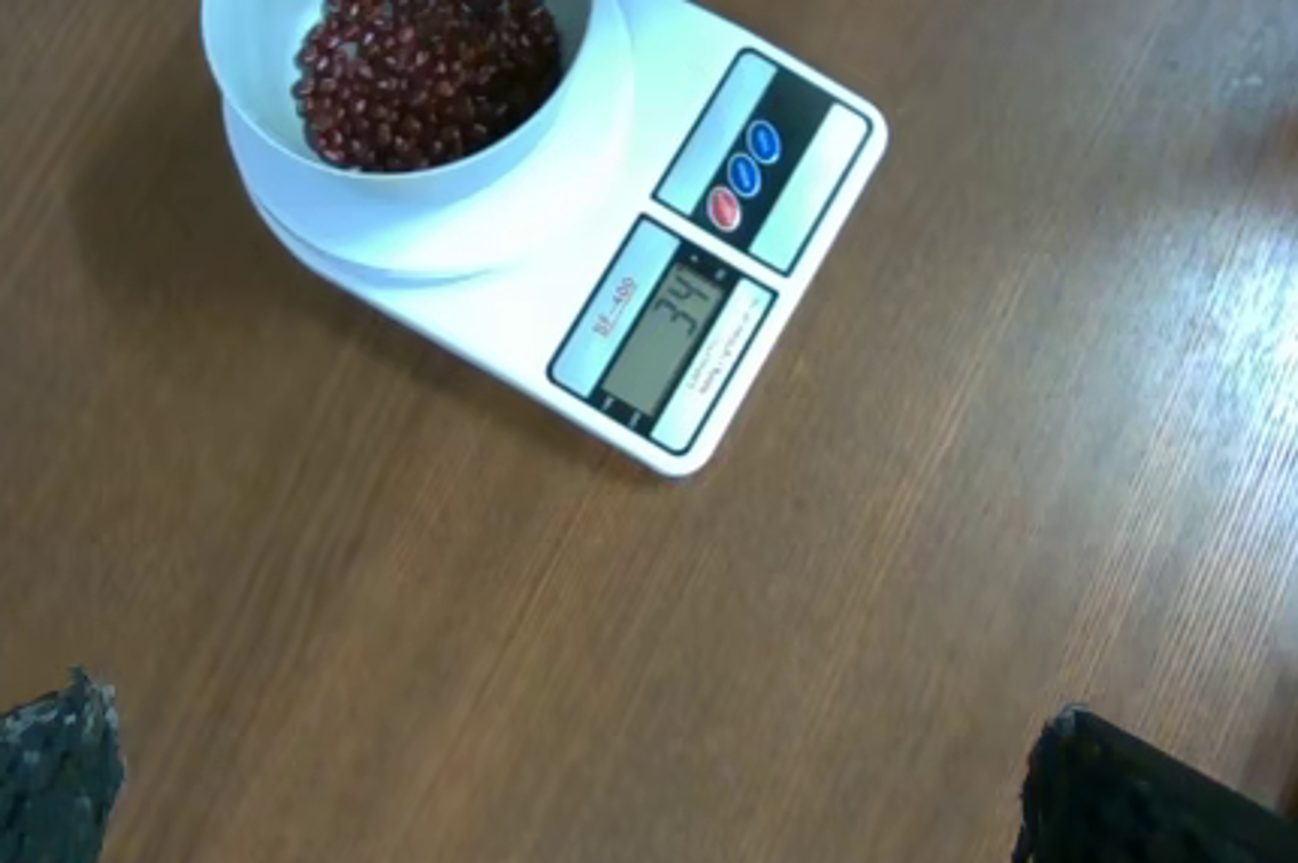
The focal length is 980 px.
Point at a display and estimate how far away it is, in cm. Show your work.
Pixel: (683, 306)
Edge pixels: (626, 403), (699, 278)
Apparent span = sqrt((699 - 626)^2 + (403 - 278)^2) = 145 px
Real span: about 5.1 cm
Distance = focal length * real span / apparent span = 980 * 5.1 / 145 = 34.5 cm
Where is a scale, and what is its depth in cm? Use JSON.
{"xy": [608, 276], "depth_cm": 33.9}
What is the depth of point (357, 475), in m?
0.35
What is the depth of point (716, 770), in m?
0.33
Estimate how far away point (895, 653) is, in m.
0.33
